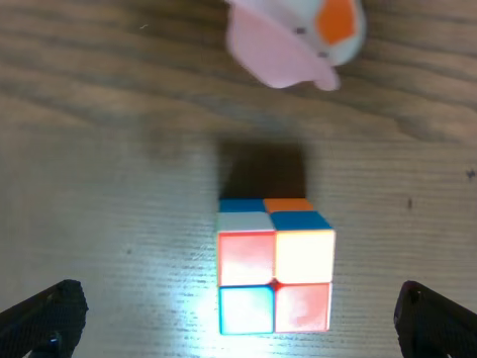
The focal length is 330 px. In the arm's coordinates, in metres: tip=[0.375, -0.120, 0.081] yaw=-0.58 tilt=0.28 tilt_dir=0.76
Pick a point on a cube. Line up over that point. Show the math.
Cube: pixel (273, 267)
Where the gripper would land: (225, 246)
Gap right in the picture ≈ 0.020 m
Gap up in the picture ≈ -0.010 m
Picture right, in the arm's axes = (cos(yaw), sin(yaw)) = (cos(-0.58), sin(-0.58)) = (0.836, -0.548)
Picture up, in the arm's axes = (-sin(yaw), cos(yaw)) = (0.548, 0.836)
Move = gap right × picture right + gap up × picture up = 0.020 × (0.836, -0.548) + (-0.010) × (0.548, 0.836) = (0.011, -0.019) m
Goal = tip + move = (0.375, -0.120) + (0.011, -0.019) = (0.386, -0.139) m
Length of the move = √(0.011² + (-0.019)²) = 0.022 m
Lined up before the move (within 0.02 m)? 0.022 ≥ 0.02, so no
